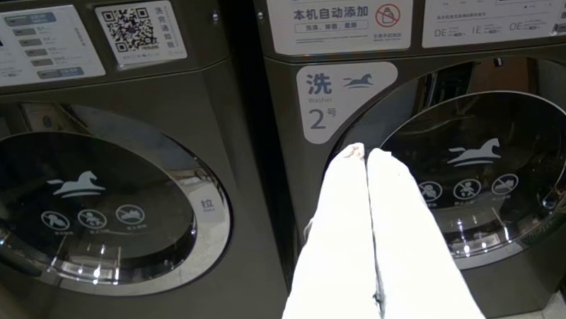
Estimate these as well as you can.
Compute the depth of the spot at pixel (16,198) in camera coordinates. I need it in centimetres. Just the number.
93.4
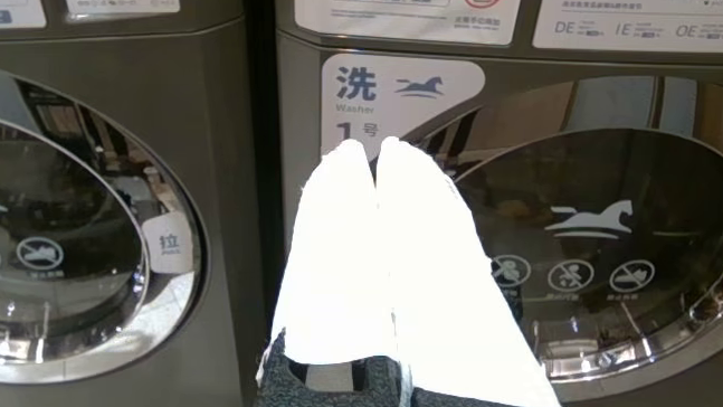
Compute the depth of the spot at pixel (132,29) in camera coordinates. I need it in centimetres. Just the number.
66.6
